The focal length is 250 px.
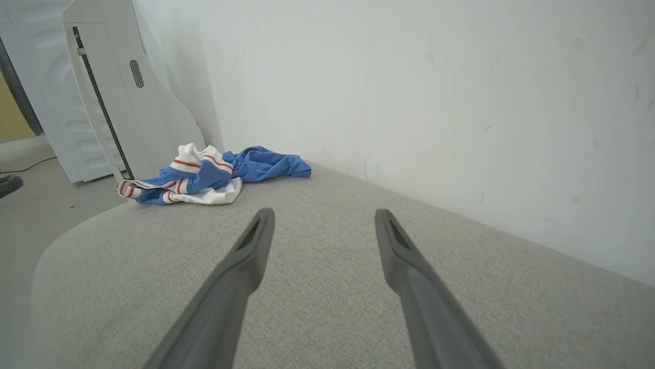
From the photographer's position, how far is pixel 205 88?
42.90 inches

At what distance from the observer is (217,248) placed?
0.322m

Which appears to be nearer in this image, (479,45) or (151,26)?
(479,45)

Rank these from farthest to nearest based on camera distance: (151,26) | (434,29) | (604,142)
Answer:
(151,26)
(434,29)
(604,142)

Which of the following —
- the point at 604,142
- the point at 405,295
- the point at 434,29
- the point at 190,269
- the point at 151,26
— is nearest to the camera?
the point at 405,295

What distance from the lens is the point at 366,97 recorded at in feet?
1.902

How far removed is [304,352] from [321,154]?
587 mm

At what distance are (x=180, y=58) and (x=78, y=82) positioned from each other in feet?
1.654

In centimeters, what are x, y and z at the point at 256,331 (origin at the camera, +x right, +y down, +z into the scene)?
(-6.3, 13.3, 22.6)

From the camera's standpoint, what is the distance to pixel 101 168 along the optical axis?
1322 millimetres

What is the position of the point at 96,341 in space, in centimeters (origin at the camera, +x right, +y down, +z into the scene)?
(-22.3, 15.3, 23.3)

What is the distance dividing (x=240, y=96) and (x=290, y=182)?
593mm

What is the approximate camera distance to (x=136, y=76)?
851mm

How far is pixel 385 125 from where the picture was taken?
57.1cm

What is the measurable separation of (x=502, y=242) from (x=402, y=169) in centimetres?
26.8

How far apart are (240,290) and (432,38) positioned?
517 mm

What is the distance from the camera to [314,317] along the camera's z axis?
23.5 cm

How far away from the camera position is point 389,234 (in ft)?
0.297

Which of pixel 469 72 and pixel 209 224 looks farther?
pixel 469 72

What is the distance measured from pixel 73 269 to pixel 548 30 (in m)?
0.728

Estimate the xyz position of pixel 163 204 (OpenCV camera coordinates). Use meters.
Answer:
(-0.283, 0.035, 0.437)

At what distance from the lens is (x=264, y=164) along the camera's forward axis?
0.511 metres

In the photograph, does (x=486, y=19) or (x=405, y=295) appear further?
(x=486, y=19)
